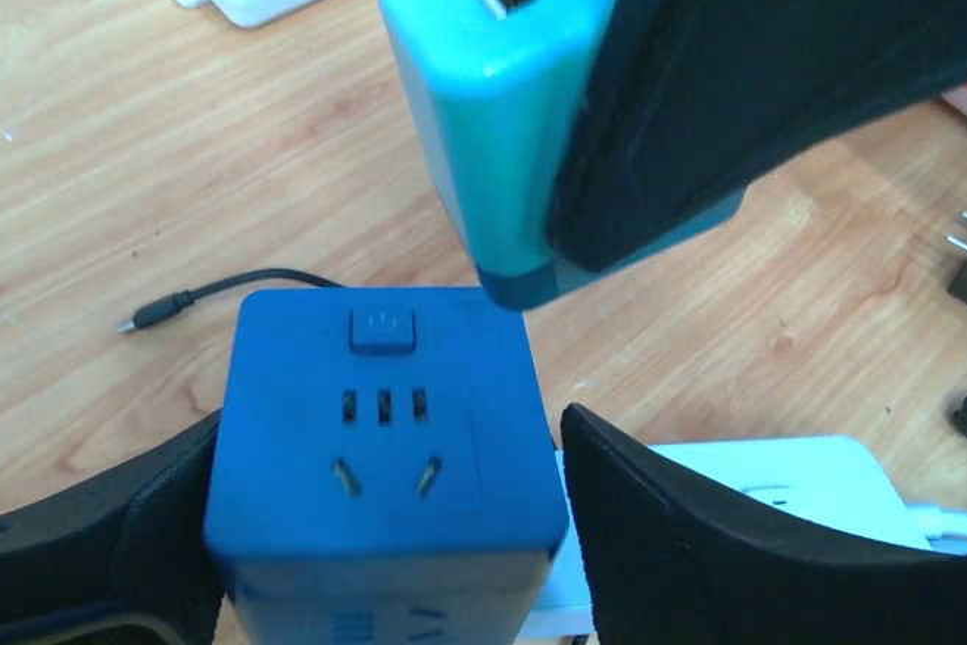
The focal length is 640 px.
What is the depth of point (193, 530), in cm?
10.6
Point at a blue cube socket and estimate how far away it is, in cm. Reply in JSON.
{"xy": [389, 517], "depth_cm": 10.0}
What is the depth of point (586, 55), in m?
0.059
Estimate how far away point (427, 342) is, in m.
0.122
